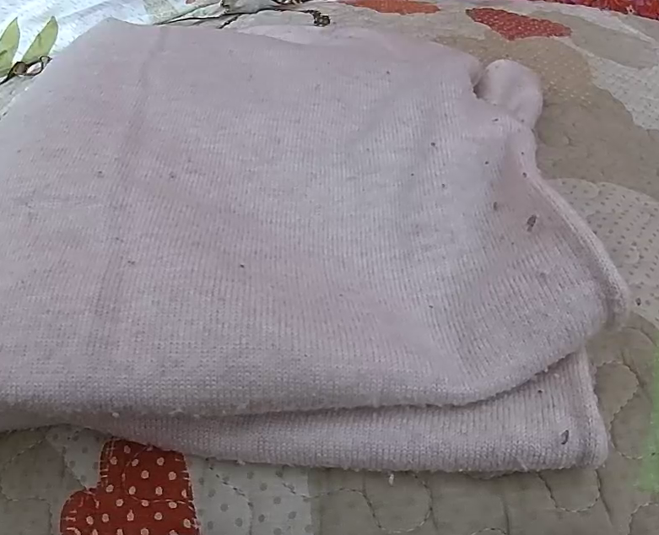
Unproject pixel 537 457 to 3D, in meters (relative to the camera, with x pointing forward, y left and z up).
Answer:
(0.104, -0.047, -0.042)

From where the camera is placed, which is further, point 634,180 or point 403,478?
point 634,180

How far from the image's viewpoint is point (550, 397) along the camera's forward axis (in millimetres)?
111

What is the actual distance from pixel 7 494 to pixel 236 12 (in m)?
0.44

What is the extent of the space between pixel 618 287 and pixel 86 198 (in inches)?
5.44

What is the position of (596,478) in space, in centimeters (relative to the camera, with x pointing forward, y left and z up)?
(11.0, -6.7, -5.1)

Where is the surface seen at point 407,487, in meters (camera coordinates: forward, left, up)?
(0.114, -0.018, -0.052)

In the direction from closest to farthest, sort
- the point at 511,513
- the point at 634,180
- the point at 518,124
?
the point at 511,513 → the point at 518,124 → the point at 634,180

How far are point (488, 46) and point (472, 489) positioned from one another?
0.32m

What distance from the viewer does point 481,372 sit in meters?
0.12

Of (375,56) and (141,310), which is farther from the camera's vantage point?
(375,56)

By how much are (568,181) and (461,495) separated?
0.16 meters

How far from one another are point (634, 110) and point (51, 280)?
12.49 inches

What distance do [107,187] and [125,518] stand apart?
0.09m

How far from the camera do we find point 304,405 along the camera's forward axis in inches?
4.42

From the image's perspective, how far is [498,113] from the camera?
0.544 feet

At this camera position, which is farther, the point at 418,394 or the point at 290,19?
the point at 290,19

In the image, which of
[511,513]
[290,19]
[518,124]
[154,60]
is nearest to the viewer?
[511,513]

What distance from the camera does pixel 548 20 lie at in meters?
0.40

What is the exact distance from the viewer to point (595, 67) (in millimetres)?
321

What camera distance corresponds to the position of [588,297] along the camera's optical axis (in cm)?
10.9

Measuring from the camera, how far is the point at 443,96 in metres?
0.17

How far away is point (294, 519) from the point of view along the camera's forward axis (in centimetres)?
11.0
